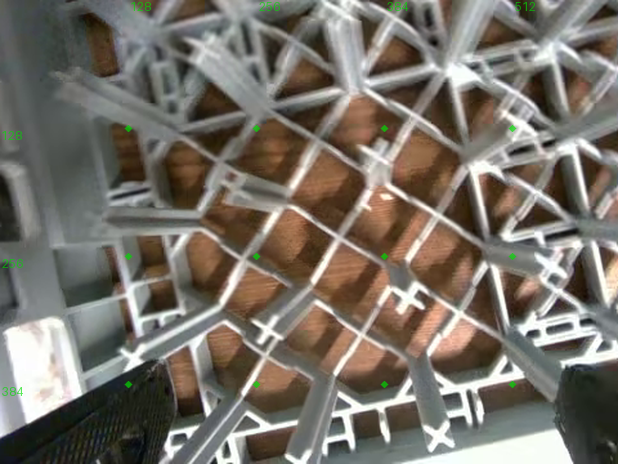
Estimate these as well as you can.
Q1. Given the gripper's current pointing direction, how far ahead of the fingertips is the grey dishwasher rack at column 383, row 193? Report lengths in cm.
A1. Approx. 15.9 centimeters

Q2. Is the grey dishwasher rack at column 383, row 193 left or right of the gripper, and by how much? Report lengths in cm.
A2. 0.9 centimeters right

